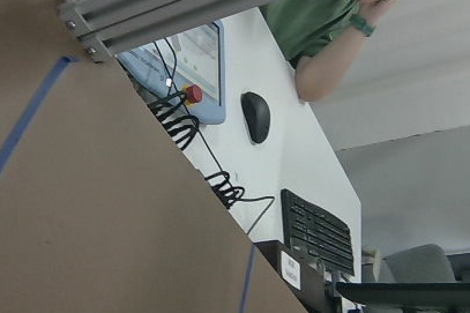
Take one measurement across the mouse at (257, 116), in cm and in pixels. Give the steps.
Physical span ≈ 10.3 cm
Endpoints: (250, 91), (264, 139)
Apparent span = √((264 − 250)² + (139 − 91)²) = 50 px
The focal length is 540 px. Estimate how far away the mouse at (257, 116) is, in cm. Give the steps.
Depth = focal length × physical span ÷ apparent span = 540 × 10.3 ÷ 50 = 111.2 cm
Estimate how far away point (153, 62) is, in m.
0.772
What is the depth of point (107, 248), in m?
0.513
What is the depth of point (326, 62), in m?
1.380
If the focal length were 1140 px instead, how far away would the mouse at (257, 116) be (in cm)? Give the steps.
Depth = focal length × physical span ÷ apparent span = 1140 × 10.3 ÷ 50 = 234.8 cm
